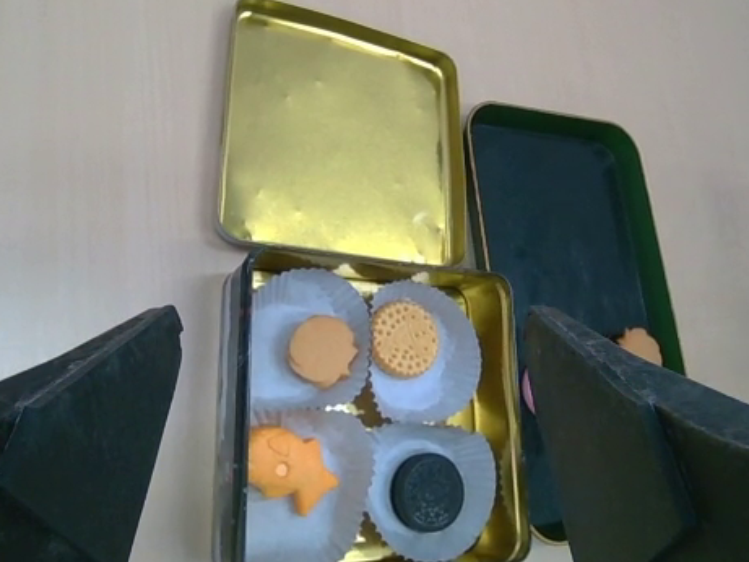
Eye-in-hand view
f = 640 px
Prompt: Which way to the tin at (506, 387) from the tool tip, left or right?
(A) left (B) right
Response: B

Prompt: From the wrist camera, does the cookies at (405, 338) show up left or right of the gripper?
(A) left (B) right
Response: B

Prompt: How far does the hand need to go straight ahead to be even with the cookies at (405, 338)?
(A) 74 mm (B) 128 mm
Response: B

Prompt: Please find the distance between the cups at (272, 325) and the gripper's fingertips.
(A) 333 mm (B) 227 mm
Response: B

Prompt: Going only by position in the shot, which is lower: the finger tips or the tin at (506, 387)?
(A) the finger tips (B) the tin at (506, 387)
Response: B

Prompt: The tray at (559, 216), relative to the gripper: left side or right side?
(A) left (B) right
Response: B

